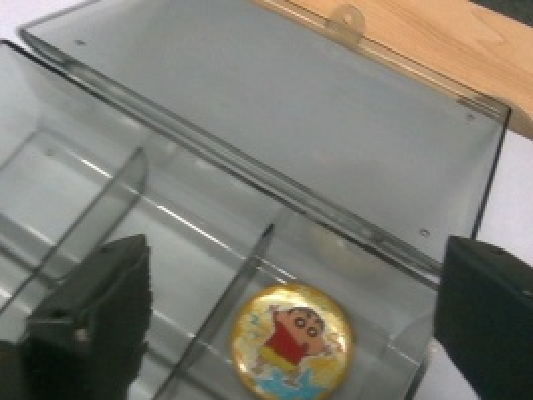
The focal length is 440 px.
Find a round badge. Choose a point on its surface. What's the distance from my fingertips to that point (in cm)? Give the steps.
Where the fingertips would meet: at (284, 267), depth ≈ 11.2 cm
Round badge: at (293, 340), depth ≈ 16.1 cm
Ahead = object depth - fingertip depth = 16.1 - 11.2 = 4.9 cm
Right of the fingertips ≈ 0.7 cm
Down from the fingertips ≈ 3.0 cm
Distance = √(ahead² + right² + down²) = √(4.9² + 0.7² + 3.0²) = 5.8 cm
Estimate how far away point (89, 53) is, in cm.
21.8
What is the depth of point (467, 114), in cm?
21.1
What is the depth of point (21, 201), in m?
0.184
